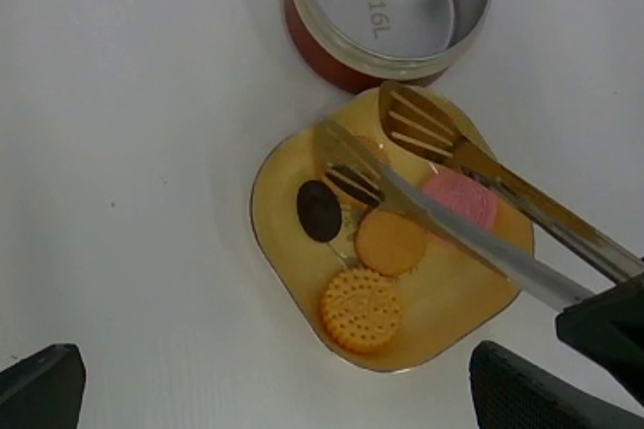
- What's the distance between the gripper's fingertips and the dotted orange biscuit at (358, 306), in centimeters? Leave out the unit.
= 23.0
